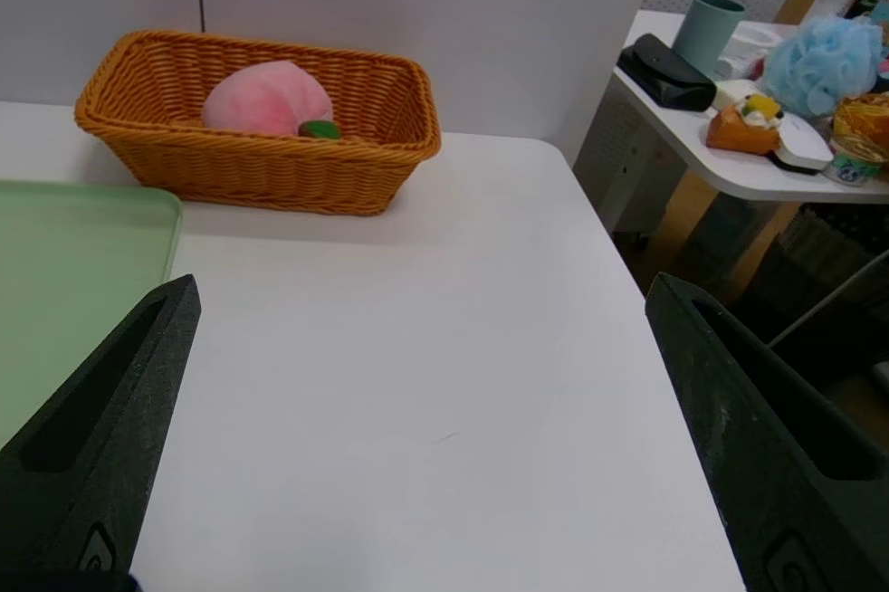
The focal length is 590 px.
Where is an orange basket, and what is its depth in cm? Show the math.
Position in the image: (291, 173)
Opposite edges: (76, 104), (440, 142)
Size in the image = √((440 − 76)² + (142 − 104)²) = 366 px
Actual size ≈ 28.9 cm
Distance from the camera = focal length × actual size ÷ size in the image = 590 × 28.9 ÷ 366 = 46.6 cm
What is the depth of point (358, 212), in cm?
53.7
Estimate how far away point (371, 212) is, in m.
0.539
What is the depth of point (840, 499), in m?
0.069
